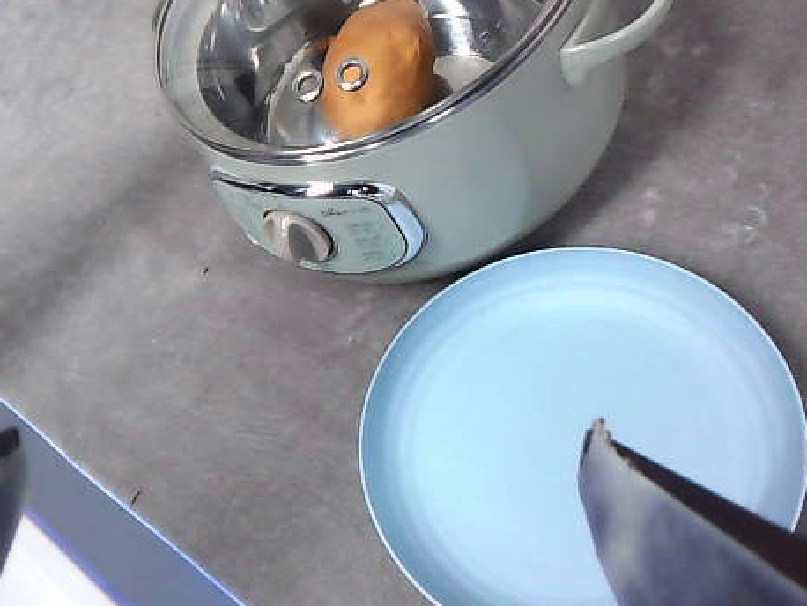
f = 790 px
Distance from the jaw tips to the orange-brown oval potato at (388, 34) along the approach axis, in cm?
It's 34.0 cm.

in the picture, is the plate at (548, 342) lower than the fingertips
No.

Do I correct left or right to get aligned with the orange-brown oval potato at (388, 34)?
My answer: right.

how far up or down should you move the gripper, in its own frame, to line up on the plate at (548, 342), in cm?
For the arm to point straight at the plate at (548, 342), its up/down shift in gripper coordinates is 10.1 cm down.

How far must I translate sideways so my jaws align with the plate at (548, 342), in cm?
Looks like 12.8 cm to the right.

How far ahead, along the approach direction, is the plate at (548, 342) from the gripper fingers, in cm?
Around 26.5 cm to go.

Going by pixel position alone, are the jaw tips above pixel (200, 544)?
Yes.

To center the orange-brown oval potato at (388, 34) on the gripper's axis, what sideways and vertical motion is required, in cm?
Move the gripper 4.5 cm to the right and 4.9 cm up.

